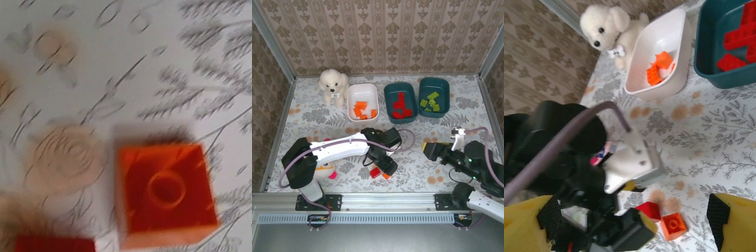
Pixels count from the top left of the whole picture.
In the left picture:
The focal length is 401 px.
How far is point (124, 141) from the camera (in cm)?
15.1
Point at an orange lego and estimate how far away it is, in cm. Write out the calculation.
Position in the image: (165, 194)
Opposite edges: (162, 144), (170, 246)
Apparent span = sqrt((170 - 162)**2 + (246 - 144)**2) = 102 px
True span ~ 3.6 cm
Depth = focal length * true span / apparent span = 401 * 3.6 / 102 = 14.2 cm
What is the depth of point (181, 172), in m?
0.144
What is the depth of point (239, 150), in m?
0.160
